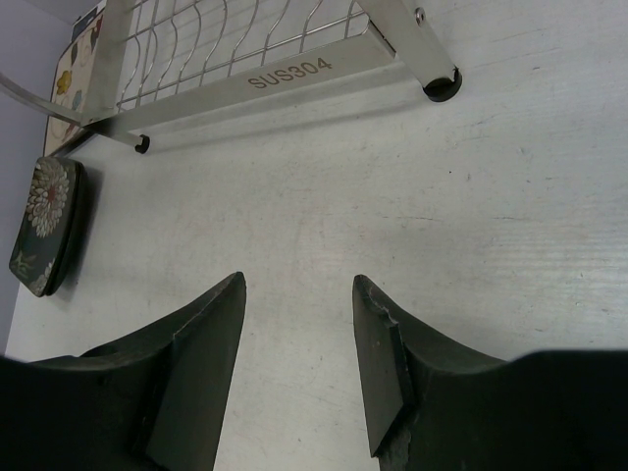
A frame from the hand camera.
Prompt: Let me know the depth of the point at (54, 172). Reply in plain English.
Response: 59.0 cm, roughly.

Prompt: Distance from the point at (60, 32) to the point at (402, 328)? Reply in plain English.
Response: They're about 96.9 cm apart.

Prompt: How far does the camera sit from the point at (403, 264)? Reply in plain English.
Response: Looks like 24.0 cm.

Prompt: i need the depth for the point at (60, 32)
Reply in plain English.
Response: Close to 76.8 cm.

Prompt: Is the point at (355, 174) or the point at (402, 328) the nearer one? Reply in plain English.
Response: It's the point at (402, 328).

Prompt: Can you tell if the point at (282, 221) is more than 14 cm away from the camera? (Y/N)
Response: Y.

